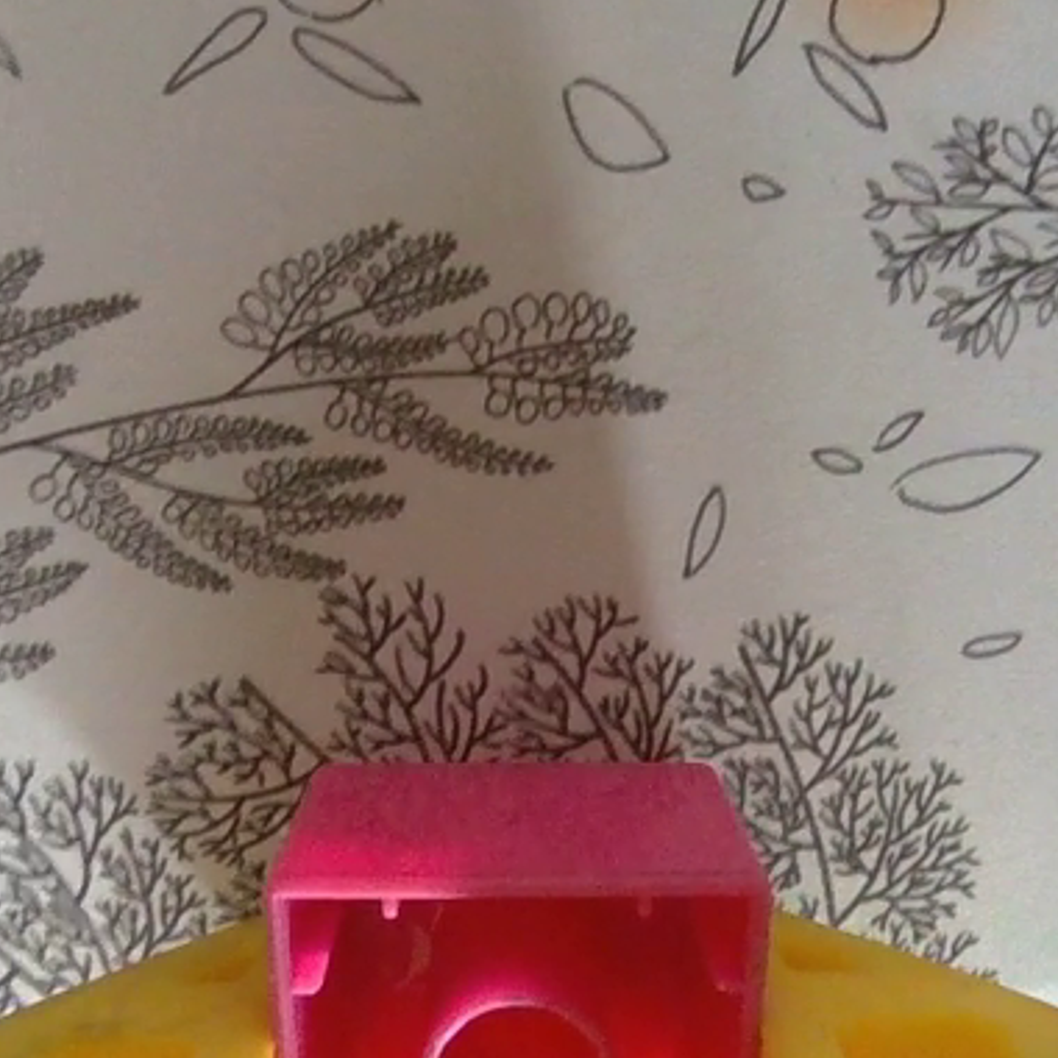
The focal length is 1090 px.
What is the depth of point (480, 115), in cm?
8.2
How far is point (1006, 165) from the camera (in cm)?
8.1
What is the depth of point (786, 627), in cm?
8.9
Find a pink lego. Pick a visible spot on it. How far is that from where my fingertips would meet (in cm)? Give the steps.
Where the fingertips would meet: at (511, 964), depth ≈ 9.3 cm
Pink lego: at (524, 948), depth ≈ 7.7 cm
Forward = object depth - fingertip depth = 7.7 - 9.3 = -1.6 cm
Right of the fingertips ≈ 0.1 cm
Down from the fingertips ≈ -0.7 cm
Total distance = sqrt(forward^2 + right^2 + down^2) = sqrt((-1.6)^2 + 0.1^2 + (-0.7)^2) = 1.7 cm
